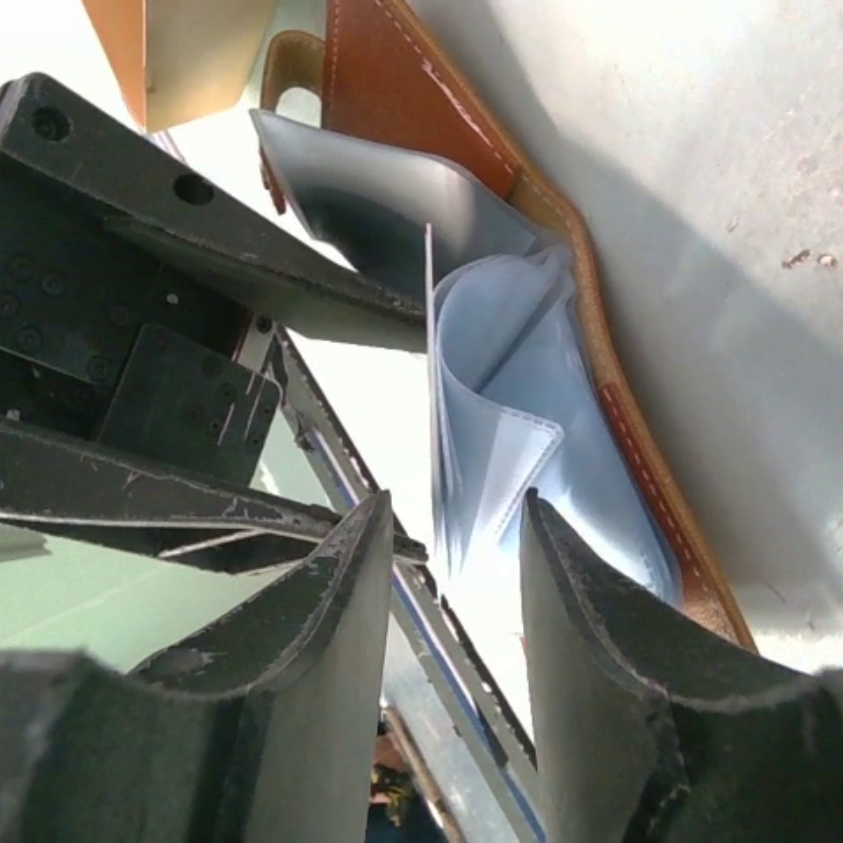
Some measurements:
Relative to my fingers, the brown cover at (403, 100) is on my left.
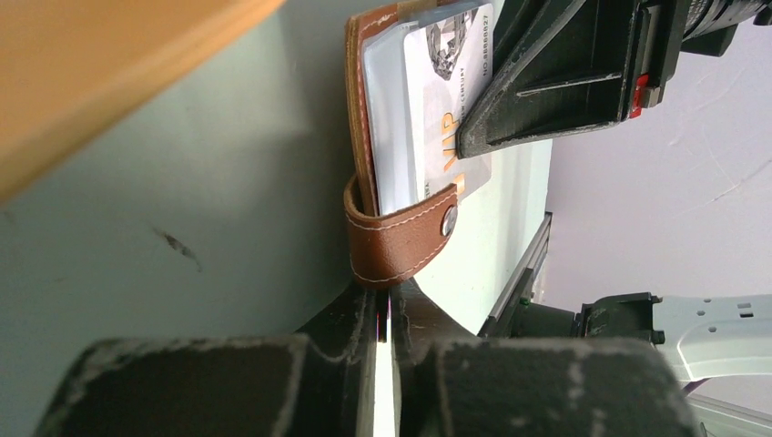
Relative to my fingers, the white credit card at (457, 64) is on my right.
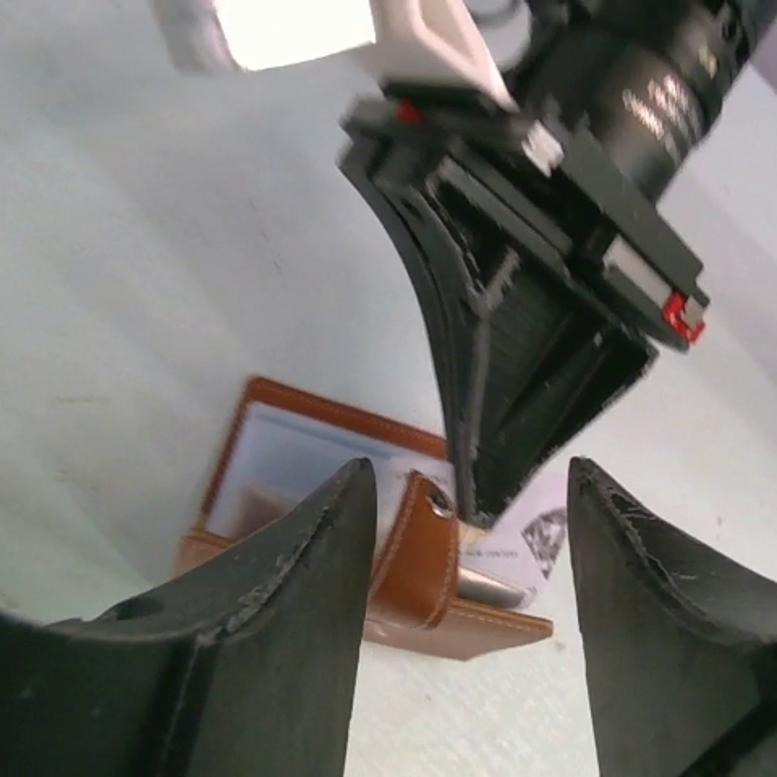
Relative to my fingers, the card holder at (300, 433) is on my left.
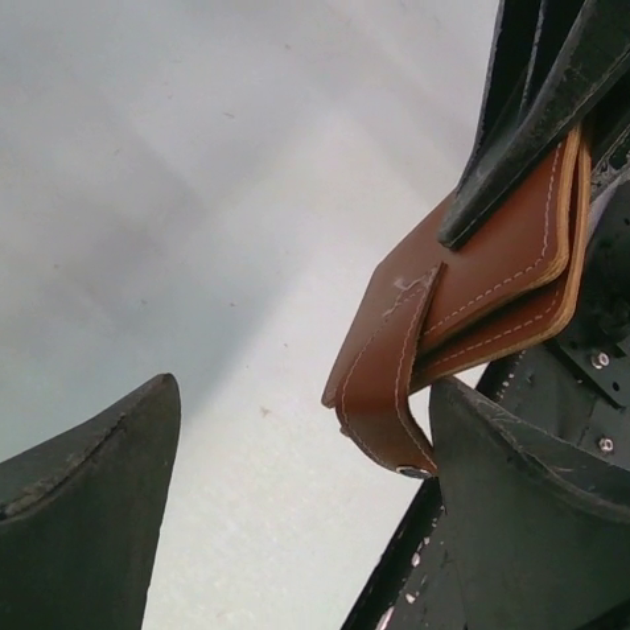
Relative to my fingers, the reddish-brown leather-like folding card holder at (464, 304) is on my right.
